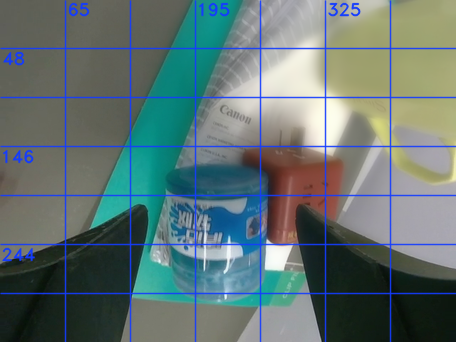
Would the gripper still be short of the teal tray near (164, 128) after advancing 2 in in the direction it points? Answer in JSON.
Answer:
{"estimate": true}
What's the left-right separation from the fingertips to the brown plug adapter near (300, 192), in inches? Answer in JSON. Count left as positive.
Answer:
{"left_in": -2.0}
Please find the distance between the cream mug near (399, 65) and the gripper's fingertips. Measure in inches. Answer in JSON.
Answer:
{"estimate_in": 5.2}
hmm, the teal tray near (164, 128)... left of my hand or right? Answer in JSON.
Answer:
{"estimate": "left"}
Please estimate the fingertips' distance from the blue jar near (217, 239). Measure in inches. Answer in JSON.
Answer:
{"estimate_in": 0.7}
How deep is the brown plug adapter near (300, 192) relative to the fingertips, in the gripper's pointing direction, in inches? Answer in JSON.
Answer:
{"estimate_in": 1.0}
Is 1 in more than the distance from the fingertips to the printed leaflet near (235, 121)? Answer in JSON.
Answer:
{"estimate": false}
